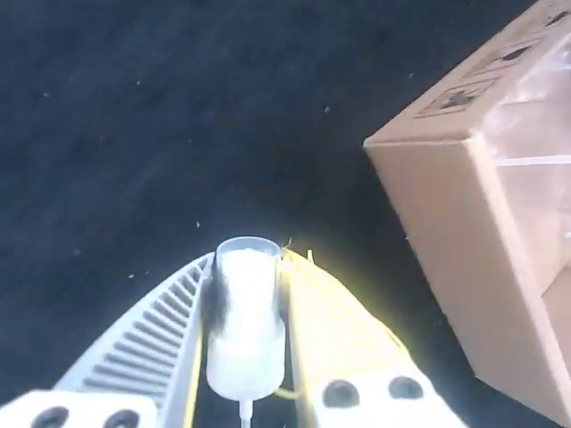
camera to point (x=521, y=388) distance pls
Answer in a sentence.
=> Looking through the camera, point (x=521, y=388) is about 7.9in away.
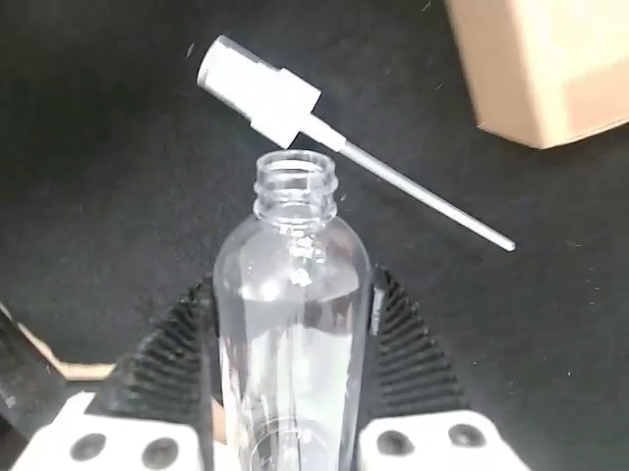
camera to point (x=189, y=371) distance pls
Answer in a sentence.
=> Looking through the camera, point (x=189, y=371) is about 3.7in away.
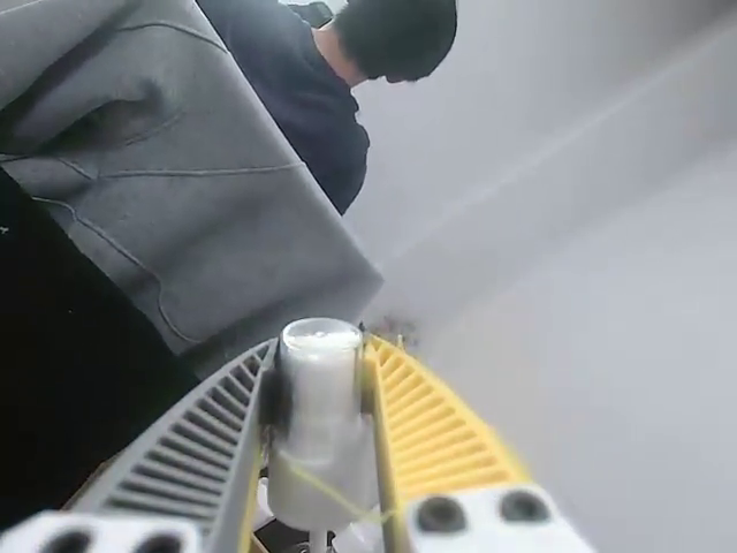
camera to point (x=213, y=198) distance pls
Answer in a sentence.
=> Looking through the camera, point (x=213, y=198) is about 25.0in away.
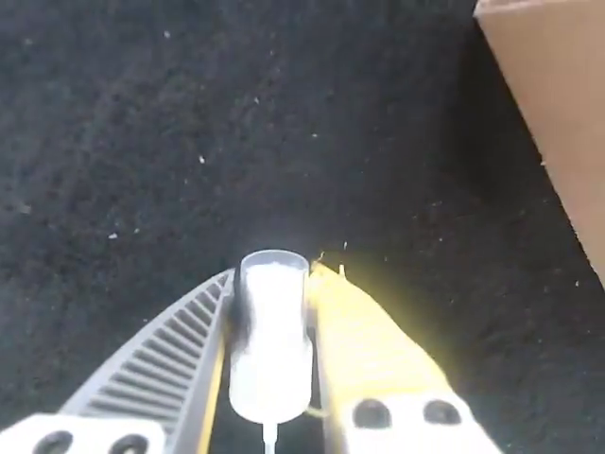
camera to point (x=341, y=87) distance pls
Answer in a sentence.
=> Looking through the camera, point (x=341, y=87) is about 4.3in away.
